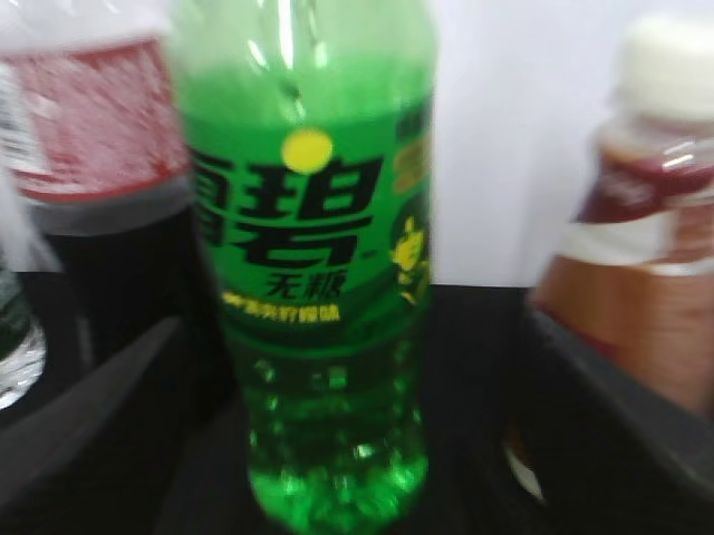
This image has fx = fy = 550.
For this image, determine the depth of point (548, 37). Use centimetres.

25.6 centimetres

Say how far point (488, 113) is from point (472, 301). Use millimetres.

107 millimetres

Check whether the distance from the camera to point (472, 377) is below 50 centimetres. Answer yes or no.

yes

